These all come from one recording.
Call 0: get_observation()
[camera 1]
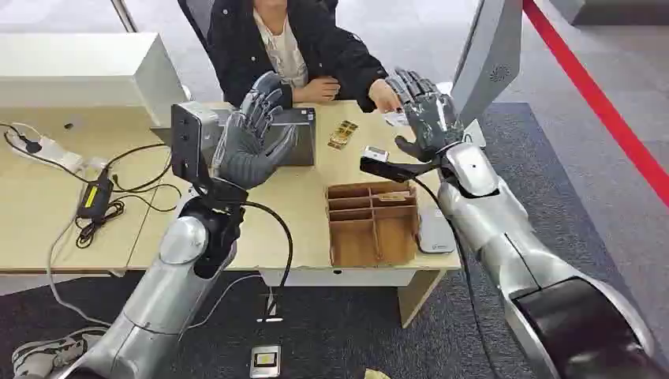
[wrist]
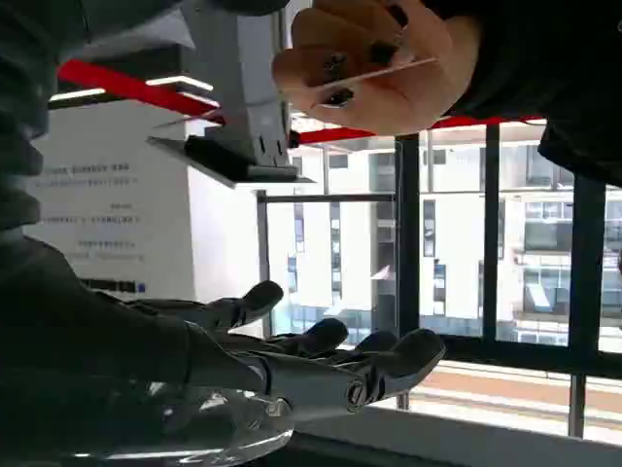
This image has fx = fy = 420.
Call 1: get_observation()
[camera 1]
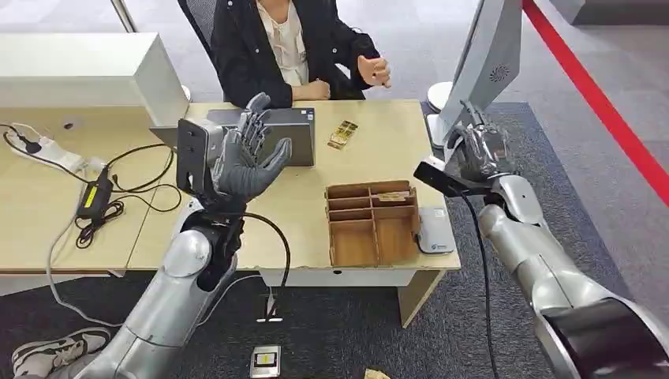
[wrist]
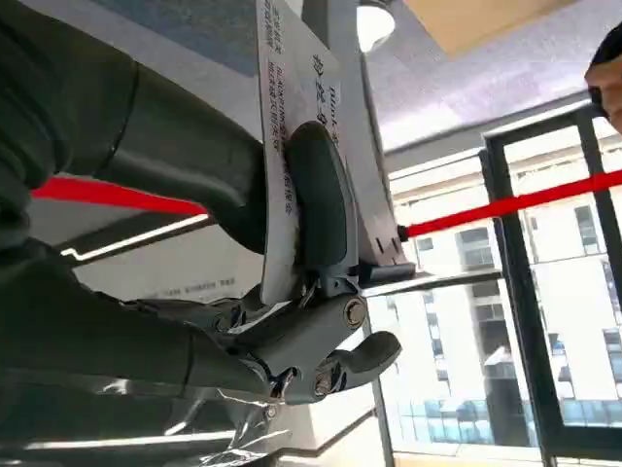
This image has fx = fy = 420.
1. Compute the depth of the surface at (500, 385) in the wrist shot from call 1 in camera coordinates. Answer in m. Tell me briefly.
It's about 3.36 metres away.
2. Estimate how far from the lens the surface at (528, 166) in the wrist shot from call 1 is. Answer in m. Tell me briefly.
Its depth is about 3.48 metres.
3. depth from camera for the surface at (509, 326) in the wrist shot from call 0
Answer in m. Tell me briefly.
I'd say 3.22 metres.
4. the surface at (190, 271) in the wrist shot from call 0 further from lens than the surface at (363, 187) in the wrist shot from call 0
No
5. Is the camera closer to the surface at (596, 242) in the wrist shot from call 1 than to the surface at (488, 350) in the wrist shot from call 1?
Yes
